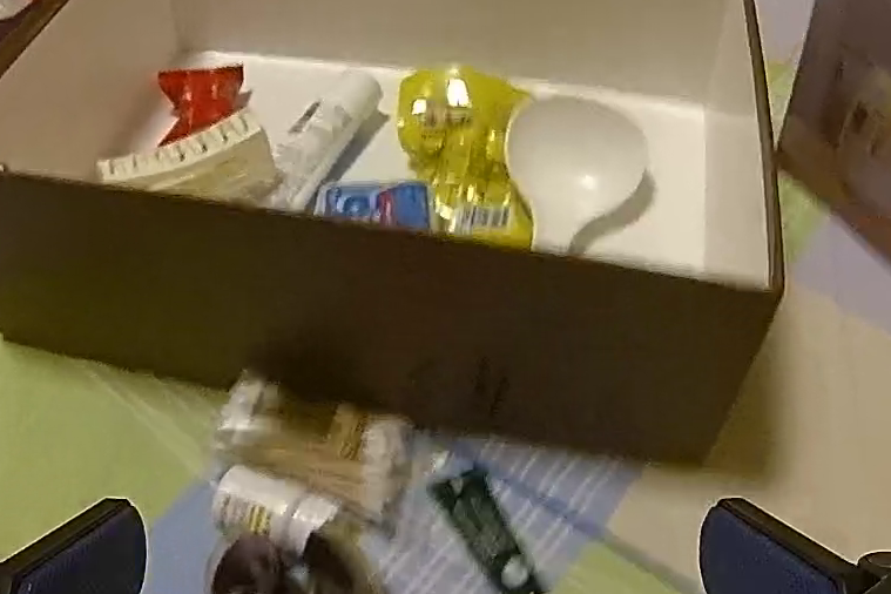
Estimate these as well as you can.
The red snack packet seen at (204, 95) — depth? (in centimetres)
48.0 centimetres.
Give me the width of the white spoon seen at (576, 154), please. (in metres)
0.071 metres.
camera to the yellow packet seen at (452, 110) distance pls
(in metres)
0.458 metres.
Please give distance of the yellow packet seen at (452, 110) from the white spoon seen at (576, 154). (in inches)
2.7 inches.
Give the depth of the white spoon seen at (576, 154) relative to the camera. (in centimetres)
44.5 centimetres.
